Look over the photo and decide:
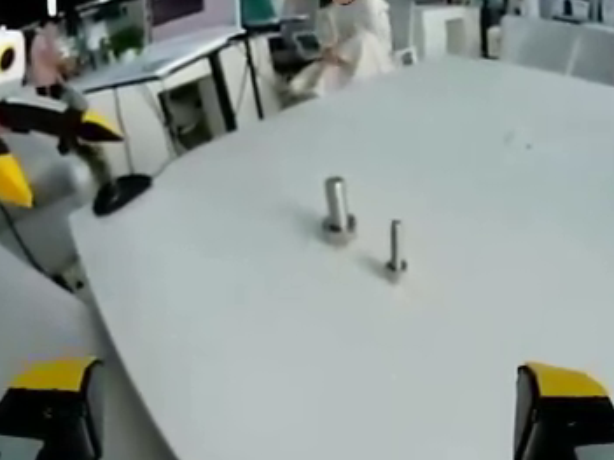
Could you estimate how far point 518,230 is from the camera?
1.141ft

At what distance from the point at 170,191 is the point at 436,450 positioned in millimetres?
485

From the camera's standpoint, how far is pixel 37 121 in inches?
11.01

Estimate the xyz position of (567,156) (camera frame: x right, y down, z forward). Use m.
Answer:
(0.396, -0.104, 0.453)

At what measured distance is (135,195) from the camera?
53.5 centimetres

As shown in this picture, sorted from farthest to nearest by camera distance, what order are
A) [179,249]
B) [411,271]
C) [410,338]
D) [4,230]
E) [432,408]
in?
[4,230] > [179,249] > [411,271] > [410,338] > [432,408]

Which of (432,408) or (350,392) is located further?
(350,392)

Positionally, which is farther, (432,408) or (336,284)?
(336,284)

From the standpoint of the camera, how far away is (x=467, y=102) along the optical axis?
2.205 ft

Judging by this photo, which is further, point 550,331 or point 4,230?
point 4,230

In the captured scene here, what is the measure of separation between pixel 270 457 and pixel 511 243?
0.292m

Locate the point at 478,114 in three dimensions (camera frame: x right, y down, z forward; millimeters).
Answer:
(322, -211, 616)

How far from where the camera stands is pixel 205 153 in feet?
2.078

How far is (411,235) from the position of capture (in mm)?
371

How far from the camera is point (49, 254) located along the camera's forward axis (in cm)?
121.1

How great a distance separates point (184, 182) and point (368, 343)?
15.63 inches

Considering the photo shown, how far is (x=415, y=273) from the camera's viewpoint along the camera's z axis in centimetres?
32.6

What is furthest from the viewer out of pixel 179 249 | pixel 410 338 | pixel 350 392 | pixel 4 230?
pixel 4 230

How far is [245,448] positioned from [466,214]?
318mm

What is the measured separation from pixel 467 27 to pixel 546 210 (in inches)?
157.39

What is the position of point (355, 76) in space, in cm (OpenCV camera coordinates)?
(27.6, -84.6, 191.3)

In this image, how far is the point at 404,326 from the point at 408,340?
0.015 metres

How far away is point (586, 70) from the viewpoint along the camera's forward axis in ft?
2.562
